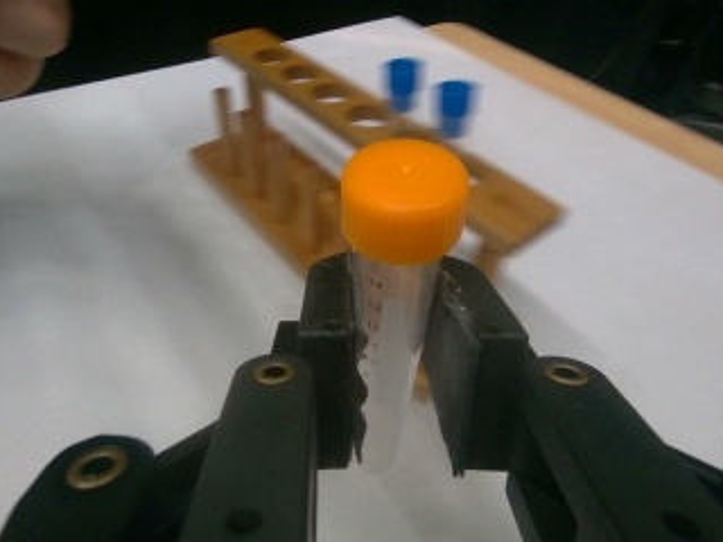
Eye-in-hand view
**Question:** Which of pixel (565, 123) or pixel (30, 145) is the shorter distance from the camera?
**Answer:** pixel (30, 145)

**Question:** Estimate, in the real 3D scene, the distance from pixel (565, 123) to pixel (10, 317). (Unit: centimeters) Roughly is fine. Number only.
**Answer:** 43

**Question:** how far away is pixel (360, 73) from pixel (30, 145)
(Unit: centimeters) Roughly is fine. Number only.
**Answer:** 29

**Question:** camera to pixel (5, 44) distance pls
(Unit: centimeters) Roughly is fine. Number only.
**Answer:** 16

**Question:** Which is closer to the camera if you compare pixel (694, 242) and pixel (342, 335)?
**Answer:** pixel (342, 335)

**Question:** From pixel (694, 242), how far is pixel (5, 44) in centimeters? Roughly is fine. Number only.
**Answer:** 38

